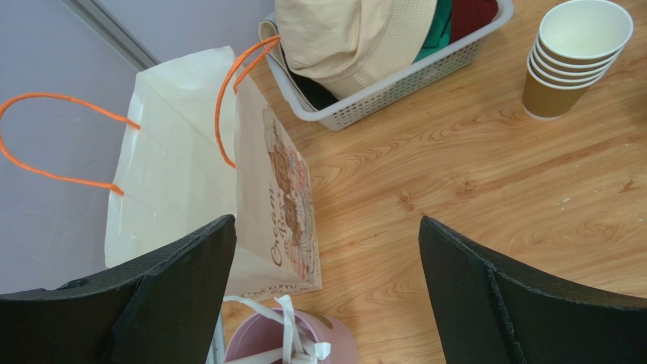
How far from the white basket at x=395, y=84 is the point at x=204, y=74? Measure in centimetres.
~27.6 centimetres
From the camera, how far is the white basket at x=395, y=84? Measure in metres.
~0.496 metres
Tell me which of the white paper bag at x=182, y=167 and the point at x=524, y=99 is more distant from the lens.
The point at x=524, y=99
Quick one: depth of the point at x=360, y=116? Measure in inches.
~21.9 inches
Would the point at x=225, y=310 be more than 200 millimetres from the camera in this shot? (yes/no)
Yes
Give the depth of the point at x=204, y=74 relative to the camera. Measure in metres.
~0.358 metres
